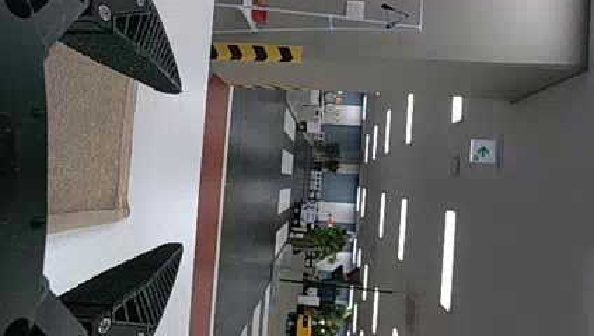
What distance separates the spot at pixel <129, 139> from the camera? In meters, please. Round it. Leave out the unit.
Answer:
0.4
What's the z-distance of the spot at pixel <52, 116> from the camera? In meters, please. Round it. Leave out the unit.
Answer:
0.3
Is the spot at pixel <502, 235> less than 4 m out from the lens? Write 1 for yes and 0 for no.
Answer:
1
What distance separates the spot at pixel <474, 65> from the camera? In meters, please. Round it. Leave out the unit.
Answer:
2.1
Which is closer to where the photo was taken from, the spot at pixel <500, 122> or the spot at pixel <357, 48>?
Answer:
spot at pixel <357, 48>
